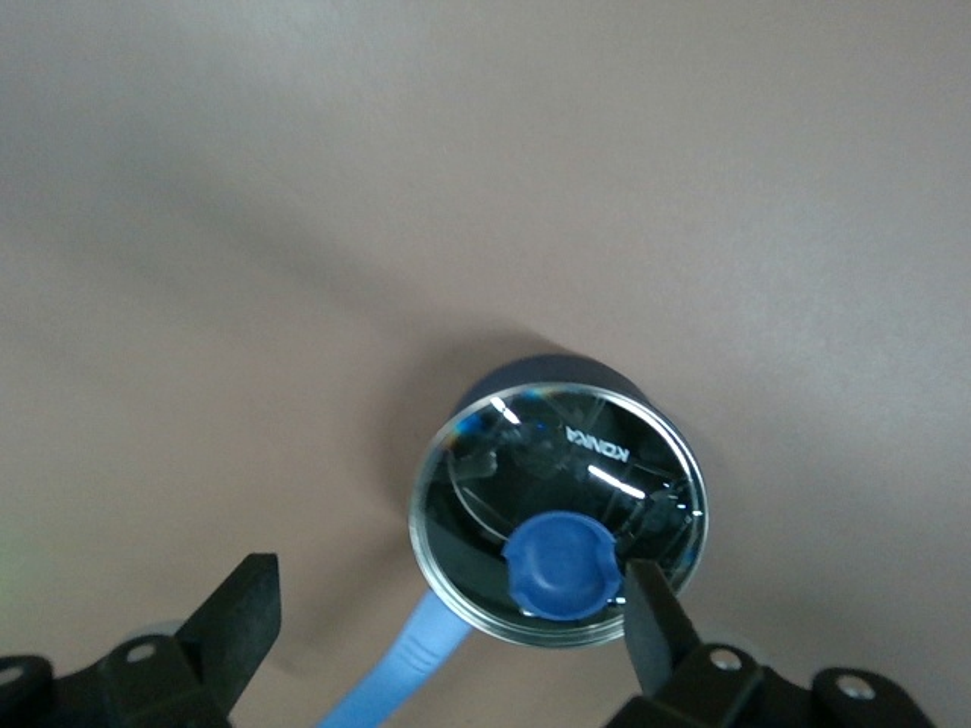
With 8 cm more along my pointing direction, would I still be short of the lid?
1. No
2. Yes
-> 2.
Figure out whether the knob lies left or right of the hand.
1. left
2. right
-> 2.
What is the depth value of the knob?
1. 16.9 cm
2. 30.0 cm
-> 2.
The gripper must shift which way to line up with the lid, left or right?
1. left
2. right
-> 2.
